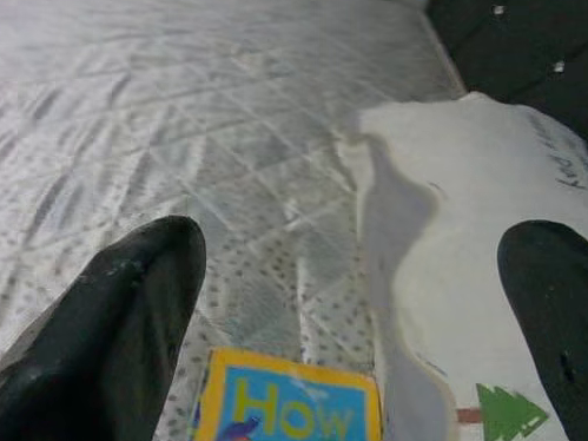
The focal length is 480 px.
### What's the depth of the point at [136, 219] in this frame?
around 54.1 centimeters

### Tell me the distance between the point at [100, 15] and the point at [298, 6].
around 45.2 centimeters

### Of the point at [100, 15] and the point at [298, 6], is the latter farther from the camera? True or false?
true

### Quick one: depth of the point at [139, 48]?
around 81.2 centimeters

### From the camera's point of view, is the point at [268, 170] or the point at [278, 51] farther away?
the point at [278, 51]

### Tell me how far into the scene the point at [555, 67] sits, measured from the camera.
around 71.2 centimeters

